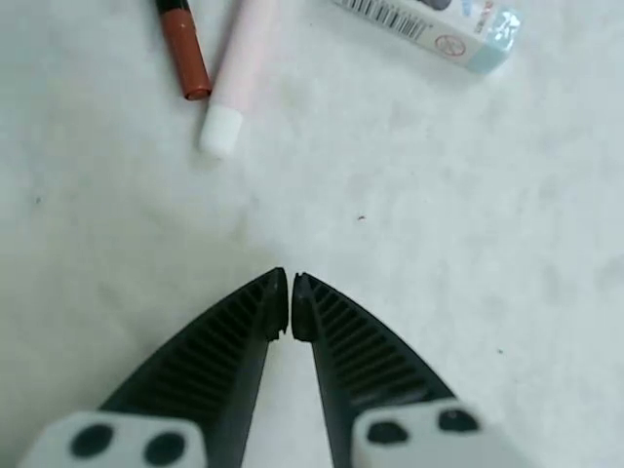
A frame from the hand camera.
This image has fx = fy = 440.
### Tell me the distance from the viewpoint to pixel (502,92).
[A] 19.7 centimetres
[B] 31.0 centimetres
A

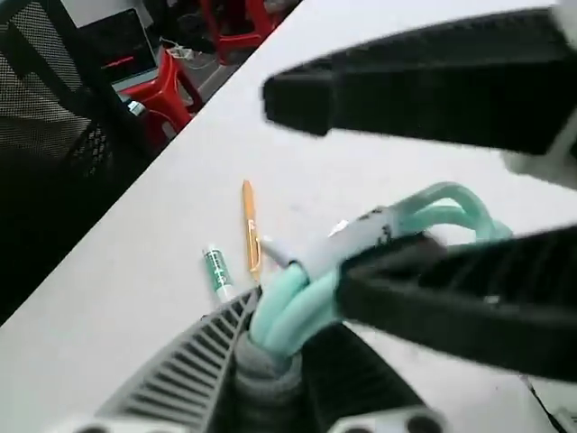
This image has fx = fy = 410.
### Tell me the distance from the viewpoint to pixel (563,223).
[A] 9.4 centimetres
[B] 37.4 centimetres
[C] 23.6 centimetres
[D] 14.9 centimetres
B

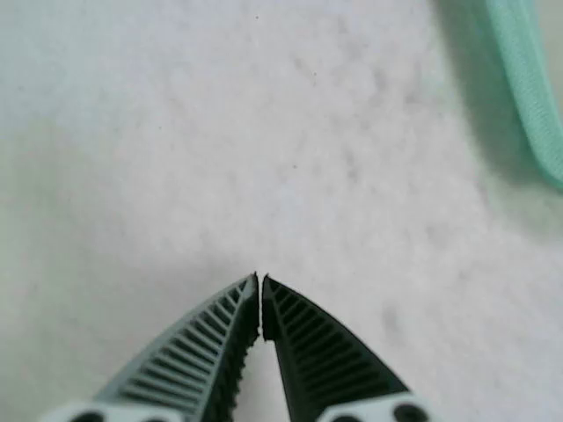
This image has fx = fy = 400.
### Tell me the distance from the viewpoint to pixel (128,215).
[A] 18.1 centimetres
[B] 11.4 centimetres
A

